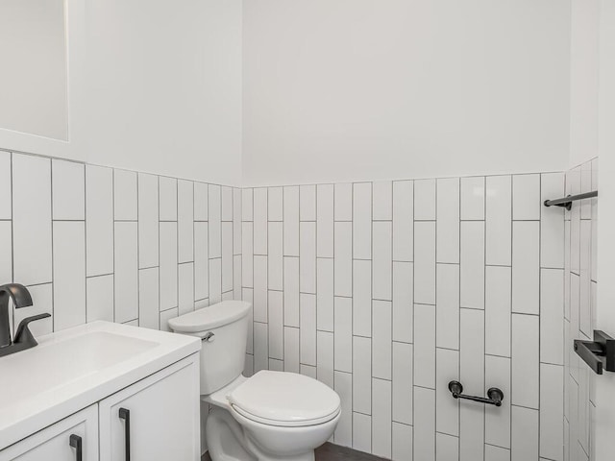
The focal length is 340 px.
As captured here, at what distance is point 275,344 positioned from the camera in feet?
6.23

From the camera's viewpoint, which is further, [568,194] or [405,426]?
[405,426]

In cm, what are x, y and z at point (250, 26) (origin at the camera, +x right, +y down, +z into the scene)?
(-33, -118, 196)

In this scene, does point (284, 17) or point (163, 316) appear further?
point (284, 17)

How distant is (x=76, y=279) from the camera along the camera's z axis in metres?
1.15

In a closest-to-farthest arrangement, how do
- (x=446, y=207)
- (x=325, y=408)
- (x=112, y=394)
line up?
1. (x=112, y=394)
2. (x=325, y=408)
3. (x=446, y=207)

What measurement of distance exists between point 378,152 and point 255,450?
1.43m

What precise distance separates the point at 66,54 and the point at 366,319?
160cm

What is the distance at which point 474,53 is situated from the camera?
4.83ft

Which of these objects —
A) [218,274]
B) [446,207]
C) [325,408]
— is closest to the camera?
[325,408]

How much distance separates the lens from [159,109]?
1.48 m

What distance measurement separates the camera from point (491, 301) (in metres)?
1.46

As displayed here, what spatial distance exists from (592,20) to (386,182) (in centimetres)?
89

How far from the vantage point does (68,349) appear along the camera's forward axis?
3.35ft

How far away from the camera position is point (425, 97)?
5.14ft

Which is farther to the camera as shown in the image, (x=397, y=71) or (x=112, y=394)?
(x=397, y=71)

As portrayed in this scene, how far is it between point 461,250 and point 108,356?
1411mm

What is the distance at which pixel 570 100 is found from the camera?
1.34 m

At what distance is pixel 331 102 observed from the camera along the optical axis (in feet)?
5.75

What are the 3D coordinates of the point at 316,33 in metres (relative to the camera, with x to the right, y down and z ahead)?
(0.05, -1.03, 1.78)

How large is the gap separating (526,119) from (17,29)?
184 cm

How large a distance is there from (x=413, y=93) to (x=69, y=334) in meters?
1.66

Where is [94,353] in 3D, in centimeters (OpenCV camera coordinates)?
(-67, 39, 107)
